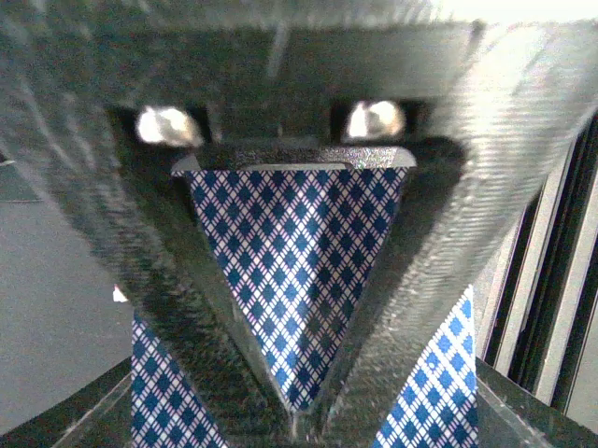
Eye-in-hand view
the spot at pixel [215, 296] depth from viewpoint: 2.0 inches.
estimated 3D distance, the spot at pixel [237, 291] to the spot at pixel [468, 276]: 1.5 inches.
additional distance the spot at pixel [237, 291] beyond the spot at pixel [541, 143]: 1.0 inches.
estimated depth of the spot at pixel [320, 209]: 2.6 inches.
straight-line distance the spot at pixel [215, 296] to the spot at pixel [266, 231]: 0.7 inches.
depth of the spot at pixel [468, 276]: 1.8 inches.
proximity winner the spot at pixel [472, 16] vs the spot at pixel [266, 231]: The spot at pixel [472, 16].
